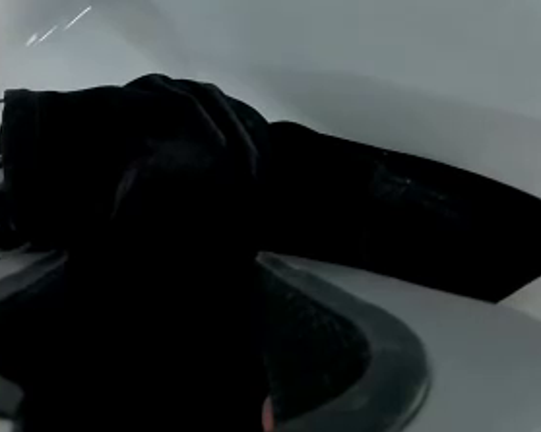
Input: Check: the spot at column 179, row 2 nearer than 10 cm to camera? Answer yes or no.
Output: no
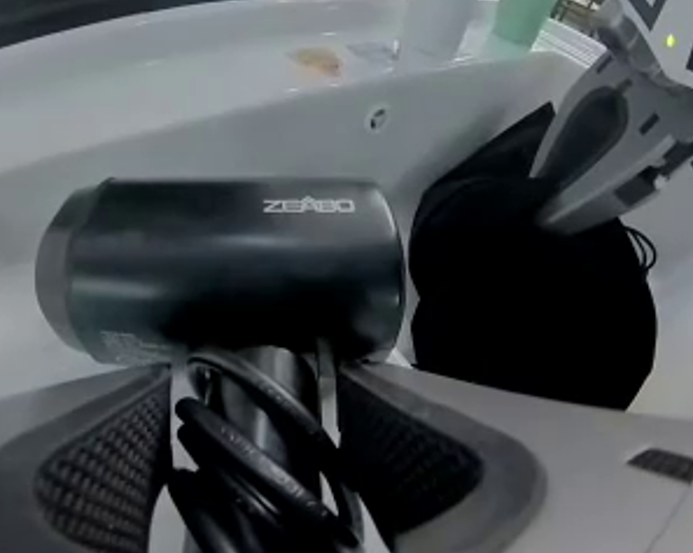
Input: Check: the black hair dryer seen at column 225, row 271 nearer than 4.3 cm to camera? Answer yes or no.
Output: no
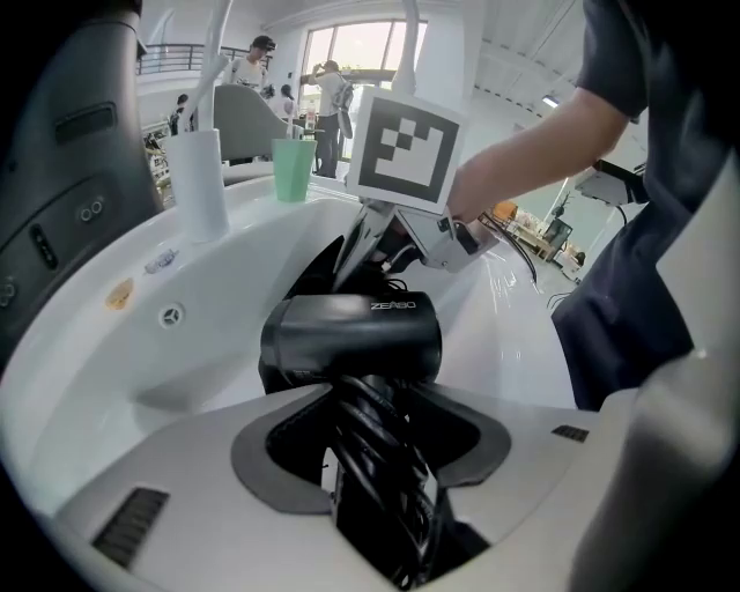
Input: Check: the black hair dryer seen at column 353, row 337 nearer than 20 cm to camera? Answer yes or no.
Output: yes
